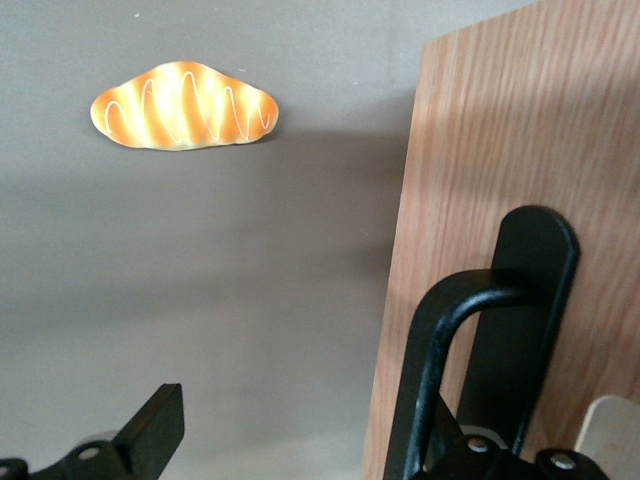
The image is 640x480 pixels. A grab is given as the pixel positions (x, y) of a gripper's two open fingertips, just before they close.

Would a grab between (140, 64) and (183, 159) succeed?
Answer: Yes

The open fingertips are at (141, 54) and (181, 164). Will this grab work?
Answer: Yes

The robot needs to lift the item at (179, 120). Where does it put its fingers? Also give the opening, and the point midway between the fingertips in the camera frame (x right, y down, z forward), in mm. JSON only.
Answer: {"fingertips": [[180, 48], [198, 160]], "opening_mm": 83, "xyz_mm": [-105, -110, 305]}

